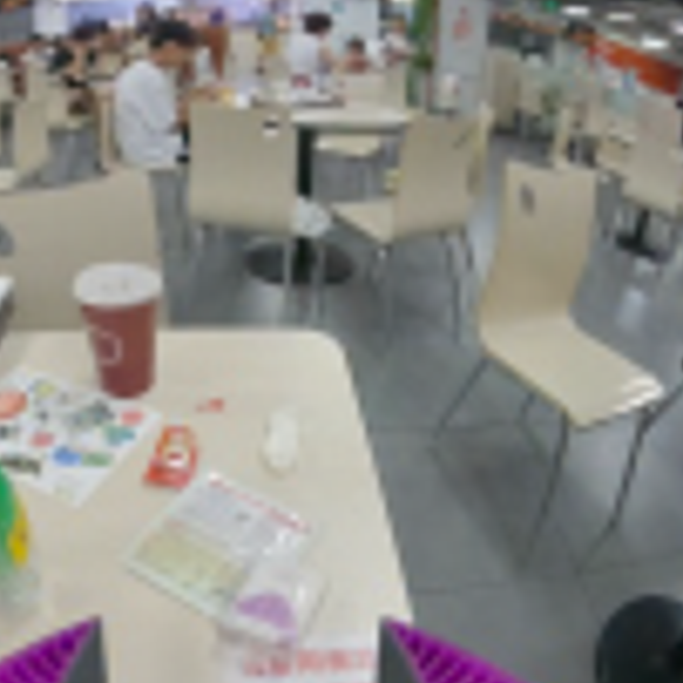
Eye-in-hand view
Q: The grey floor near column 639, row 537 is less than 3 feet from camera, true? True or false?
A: False.
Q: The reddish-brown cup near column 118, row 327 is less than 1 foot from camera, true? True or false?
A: False.
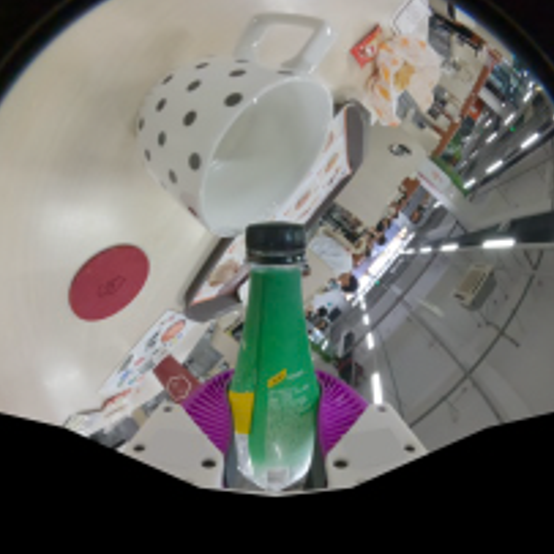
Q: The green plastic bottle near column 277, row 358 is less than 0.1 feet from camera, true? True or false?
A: False.
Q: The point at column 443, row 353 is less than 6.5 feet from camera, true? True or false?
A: False.
